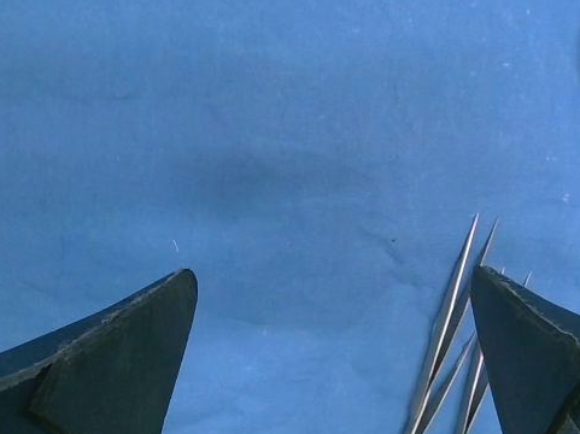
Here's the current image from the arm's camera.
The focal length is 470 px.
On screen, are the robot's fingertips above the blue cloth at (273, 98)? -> No.
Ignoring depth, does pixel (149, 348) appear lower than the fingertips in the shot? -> Yes.
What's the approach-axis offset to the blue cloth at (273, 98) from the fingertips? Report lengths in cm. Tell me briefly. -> Close to 9.3 cm.
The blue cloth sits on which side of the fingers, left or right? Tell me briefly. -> Easy: left.
